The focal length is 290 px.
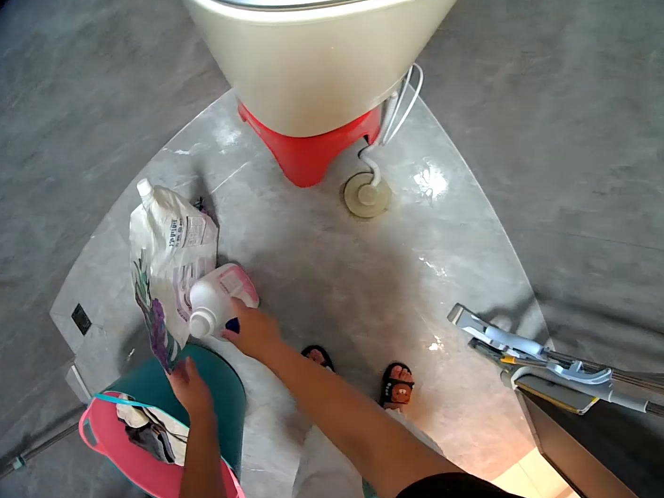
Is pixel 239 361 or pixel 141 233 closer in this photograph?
pixel 141 233

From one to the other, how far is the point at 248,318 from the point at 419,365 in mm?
638

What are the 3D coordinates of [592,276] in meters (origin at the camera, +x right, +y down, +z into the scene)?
(0.687, 0.060, 0.540)

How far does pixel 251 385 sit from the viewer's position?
83.9 cm

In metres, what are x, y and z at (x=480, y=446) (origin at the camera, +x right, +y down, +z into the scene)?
(0.643, 0.879, 0.951)

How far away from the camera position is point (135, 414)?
1.679 feet

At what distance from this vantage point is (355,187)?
764 mm

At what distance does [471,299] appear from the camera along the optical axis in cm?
84.8

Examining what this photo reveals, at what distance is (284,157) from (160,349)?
1.537 ft

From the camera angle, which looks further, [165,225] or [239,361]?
[239,361]

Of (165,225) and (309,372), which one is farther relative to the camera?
(165,225)

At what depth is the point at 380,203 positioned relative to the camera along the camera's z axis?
782mm

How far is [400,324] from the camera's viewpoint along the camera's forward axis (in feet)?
2.797

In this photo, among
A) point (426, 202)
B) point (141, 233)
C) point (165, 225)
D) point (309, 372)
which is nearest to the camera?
point (309, 372)

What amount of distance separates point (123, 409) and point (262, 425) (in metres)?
0.490

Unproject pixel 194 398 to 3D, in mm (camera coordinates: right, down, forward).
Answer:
(-225, 229, 380)

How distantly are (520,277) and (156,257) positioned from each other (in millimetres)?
1033

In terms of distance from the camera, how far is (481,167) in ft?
2.407

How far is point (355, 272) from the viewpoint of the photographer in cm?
82.2

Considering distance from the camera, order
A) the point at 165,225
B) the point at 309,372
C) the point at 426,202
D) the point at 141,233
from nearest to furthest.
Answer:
the point at 309,372 → the point at 141,233 → the point at 165,225 → the point at 426,202

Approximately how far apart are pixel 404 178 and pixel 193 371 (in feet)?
2.291

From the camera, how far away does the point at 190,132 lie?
28.64 inches

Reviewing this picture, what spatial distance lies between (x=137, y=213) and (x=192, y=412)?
0.324 metres
